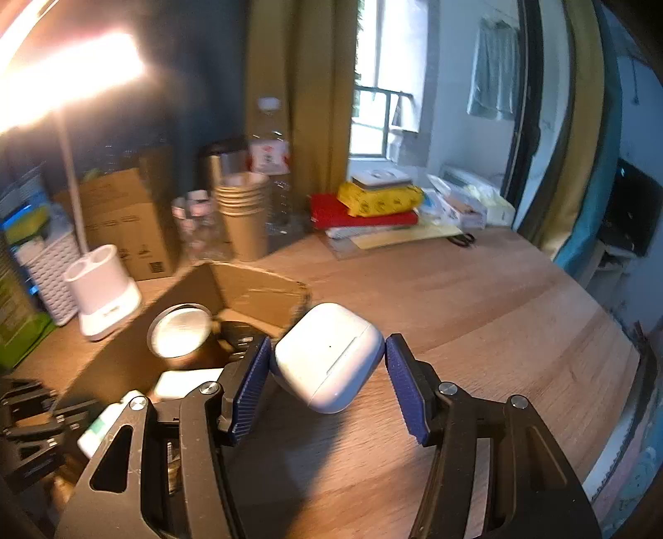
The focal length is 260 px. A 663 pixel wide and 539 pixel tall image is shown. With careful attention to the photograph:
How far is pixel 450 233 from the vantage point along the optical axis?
1.397 feet

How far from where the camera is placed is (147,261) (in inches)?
12.00

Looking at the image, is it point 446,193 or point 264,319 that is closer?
point 264,319

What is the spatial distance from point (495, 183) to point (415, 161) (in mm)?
767

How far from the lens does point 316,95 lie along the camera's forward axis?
34.8 cm

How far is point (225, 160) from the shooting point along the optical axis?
328 millimetres

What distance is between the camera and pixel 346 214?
0.408 meters

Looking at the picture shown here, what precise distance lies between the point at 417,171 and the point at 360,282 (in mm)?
2168

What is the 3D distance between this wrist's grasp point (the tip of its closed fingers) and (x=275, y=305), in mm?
128

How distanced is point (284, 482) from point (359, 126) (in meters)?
2.611

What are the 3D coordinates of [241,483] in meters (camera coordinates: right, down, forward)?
(-0.065, 0.159, 0.135)

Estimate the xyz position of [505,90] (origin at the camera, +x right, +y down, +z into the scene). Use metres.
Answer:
(1.124, -1.144, 1.011)

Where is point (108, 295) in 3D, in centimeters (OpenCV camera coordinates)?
(-29.7, 3.3, 25.2)

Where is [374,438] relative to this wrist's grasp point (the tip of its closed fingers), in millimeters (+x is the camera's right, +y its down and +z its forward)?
(36, 97, 42)

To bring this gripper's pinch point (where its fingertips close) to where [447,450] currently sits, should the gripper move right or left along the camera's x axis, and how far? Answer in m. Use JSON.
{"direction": "right", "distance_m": 0.030}

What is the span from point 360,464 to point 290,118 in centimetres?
46.7

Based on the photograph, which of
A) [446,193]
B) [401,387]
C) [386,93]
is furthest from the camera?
[386,93]

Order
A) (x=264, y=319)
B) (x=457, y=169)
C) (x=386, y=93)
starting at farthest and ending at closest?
(x=457, y=169) > (x=386, y=93) > (x=264, y=319)

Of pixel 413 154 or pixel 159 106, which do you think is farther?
pixel 413 154

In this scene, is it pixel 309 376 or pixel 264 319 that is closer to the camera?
pixel 309 376

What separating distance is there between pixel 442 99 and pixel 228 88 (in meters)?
2.201

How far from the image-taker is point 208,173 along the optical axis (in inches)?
13.37

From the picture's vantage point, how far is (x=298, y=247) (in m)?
0.398

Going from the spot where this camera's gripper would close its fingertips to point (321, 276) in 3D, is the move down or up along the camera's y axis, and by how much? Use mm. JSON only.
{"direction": "up", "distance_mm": 30}

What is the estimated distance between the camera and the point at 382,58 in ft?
5.639

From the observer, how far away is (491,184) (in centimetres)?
178.1

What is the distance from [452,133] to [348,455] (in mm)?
2542
